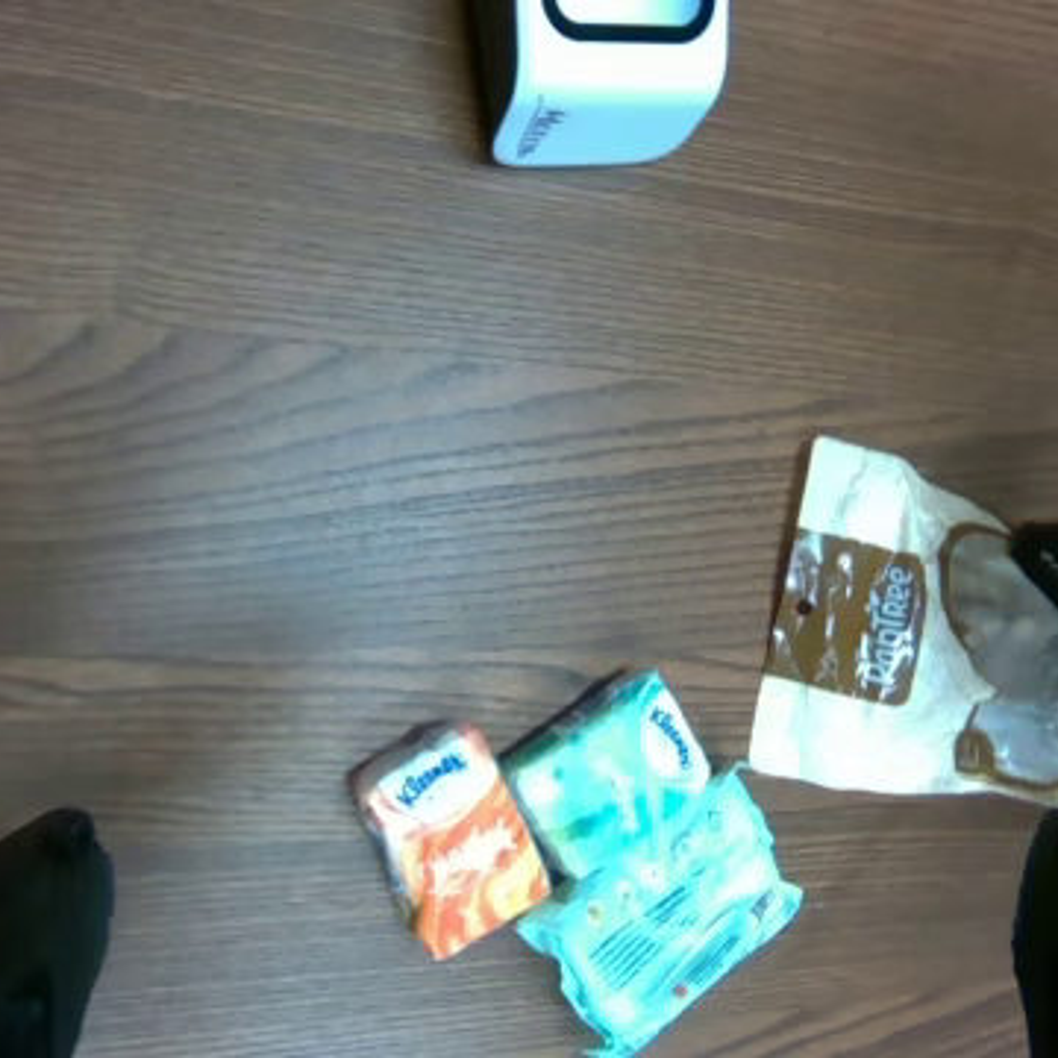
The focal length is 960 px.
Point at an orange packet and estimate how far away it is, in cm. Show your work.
Location: (442, 818)
Edges: (403, 739), (493, 927)
Size in pixels = sqrt((493 - 403)^2 + (927 - 739)^2) = 208 px
Real size ≈ 7.9 cm
Distance = focal length * real size / size in pixels = 960 * 7.9 / 208 = 36.5 cm
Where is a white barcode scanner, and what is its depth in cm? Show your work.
Location: (598, 69)
Edges: (483, 83), (721, 83)
Size in pixels = 721 - 483 = 238 px
Real size ≈ 9.6 cm
Distance = focal length * real size / size in pixels = 960 * 9.6 / 238 = 38.7 cm
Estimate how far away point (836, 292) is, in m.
0.466
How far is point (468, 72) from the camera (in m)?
0.408
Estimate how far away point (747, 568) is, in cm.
43.9
